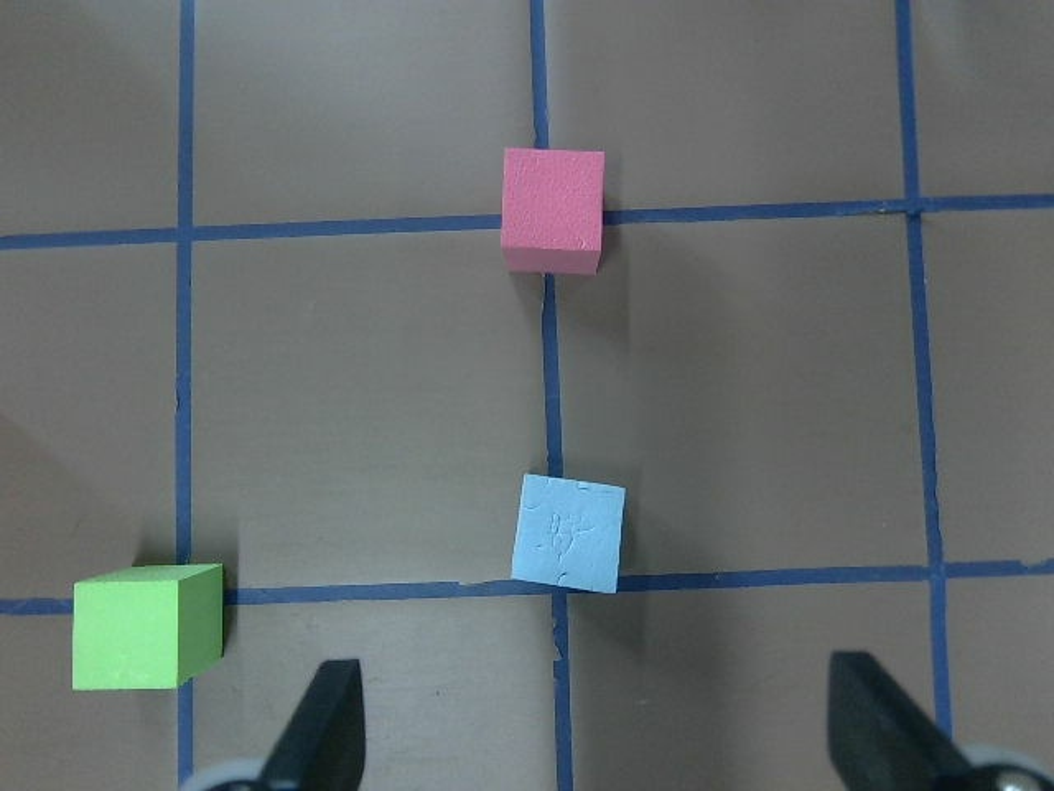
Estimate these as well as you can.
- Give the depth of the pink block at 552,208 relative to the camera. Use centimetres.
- The pink block at 552,208 lies at roughly 44.4 cm from the camera.
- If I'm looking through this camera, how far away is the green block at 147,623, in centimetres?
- The z-distance from the camera to the green block at 147,623 is 42.7 cm.
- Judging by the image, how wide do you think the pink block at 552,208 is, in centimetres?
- A grasp on the pink block at 552,208 requires a jaw opening of about 5.8 cm.
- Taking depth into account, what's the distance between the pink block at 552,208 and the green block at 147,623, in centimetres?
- In the real scene, the pink block at 552,208 and the green block at 147,623 are separated by 32.9 cm, point to point.
